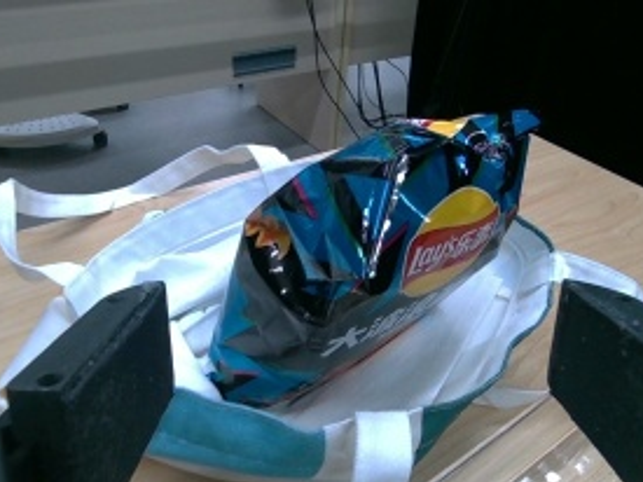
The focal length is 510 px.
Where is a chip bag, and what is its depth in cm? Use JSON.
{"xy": [382, 225], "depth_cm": 19.3}
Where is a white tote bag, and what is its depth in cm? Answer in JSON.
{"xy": [344, 441], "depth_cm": 21.1}
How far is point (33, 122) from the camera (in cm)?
169.9
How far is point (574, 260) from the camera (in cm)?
30.5
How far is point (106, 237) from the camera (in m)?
0.457
